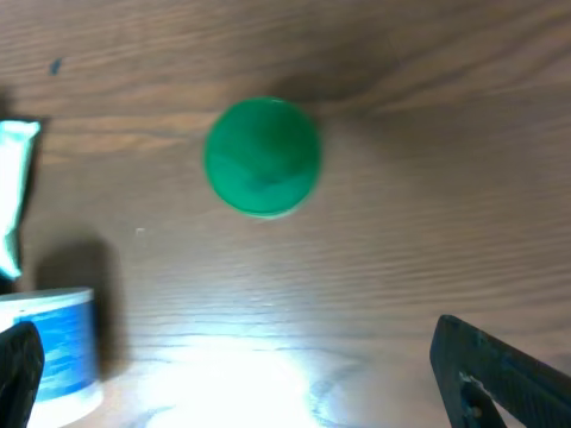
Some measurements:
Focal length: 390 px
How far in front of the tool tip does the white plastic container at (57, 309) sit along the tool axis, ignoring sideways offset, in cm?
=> 13.4 cm
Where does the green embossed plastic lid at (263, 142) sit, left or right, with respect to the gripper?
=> right
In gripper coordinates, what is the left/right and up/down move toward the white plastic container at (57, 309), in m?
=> left 0.116 m, down 0.095 m
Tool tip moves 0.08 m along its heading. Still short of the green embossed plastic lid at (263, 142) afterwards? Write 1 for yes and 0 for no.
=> 1
